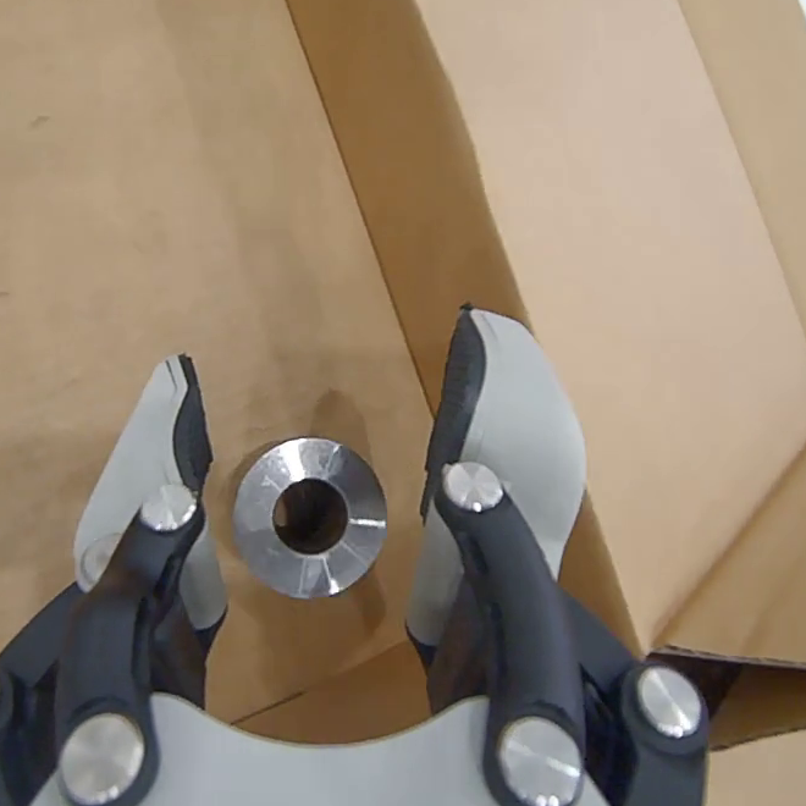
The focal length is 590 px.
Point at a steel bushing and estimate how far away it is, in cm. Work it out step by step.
Pixel: (313, 572)
Edge pixels: (309, 437), (309, 599)
Size in the image = 599 - 437 = 162 px
Actual size ≈ 3.8 cm
Distance = focal length · actual size / size in the image = 590 · 3.8 / 162 = 13.8 cm
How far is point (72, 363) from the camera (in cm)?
17.9
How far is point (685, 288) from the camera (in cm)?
19.2
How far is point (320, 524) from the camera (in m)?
0.15
